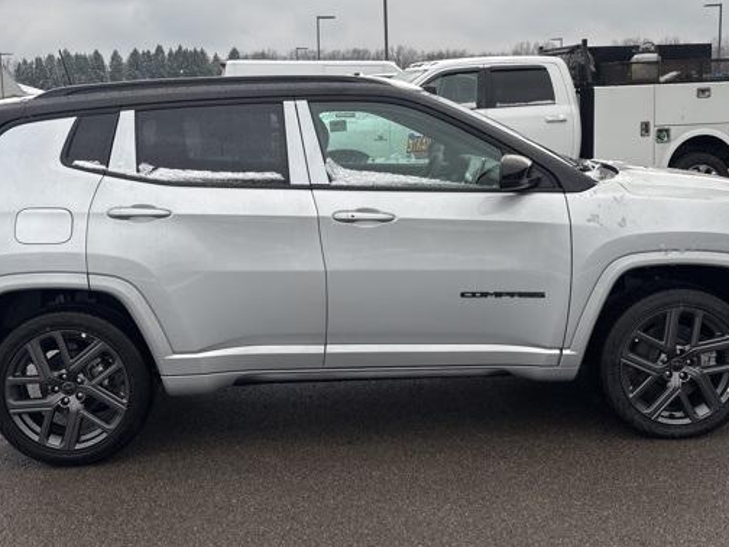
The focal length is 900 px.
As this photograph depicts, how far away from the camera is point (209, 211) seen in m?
4.19

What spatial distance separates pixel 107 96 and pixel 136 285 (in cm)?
96

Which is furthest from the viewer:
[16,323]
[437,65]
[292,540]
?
[437,65]

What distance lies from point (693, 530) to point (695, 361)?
1066 mm

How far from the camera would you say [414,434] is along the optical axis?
4761 mm

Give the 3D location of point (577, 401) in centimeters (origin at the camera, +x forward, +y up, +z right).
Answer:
(522, -72, 121)

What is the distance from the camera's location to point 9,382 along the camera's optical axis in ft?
14.1

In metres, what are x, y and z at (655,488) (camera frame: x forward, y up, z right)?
(4.06, -0.94, 1.28)

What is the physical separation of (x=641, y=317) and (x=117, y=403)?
2558mm

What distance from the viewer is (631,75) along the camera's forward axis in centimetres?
1156

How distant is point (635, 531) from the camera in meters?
3.69

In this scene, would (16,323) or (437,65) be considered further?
(437,65)

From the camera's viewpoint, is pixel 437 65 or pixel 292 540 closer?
pixel 292 540

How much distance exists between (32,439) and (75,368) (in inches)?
16.2

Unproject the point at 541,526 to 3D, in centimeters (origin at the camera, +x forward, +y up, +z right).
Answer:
(375, -102, 72)

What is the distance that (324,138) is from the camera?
172 inches

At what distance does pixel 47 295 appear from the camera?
4.40 metres

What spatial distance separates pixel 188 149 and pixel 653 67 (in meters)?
8.75

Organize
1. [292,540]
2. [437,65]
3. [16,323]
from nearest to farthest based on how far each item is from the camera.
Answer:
[292,540]
[16,323]
[437,65]

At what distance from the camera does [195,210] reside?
13.7 feet

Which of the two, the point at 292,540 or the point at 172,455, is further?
the point at 172,455

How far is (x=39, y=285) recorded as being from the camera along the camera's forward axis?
4.18 metres

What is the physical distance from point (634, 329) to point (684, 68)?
8604mm
